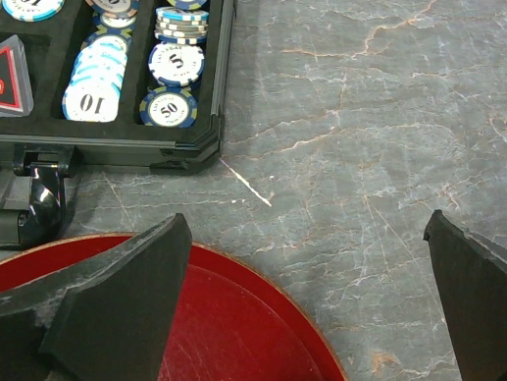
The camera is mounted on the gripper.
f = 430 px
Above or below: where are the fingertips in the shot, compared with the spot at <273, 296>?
above
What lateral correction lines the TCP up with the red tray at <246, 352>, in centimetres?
left by 4.1
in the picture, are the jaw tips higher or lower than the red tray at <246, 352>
higher
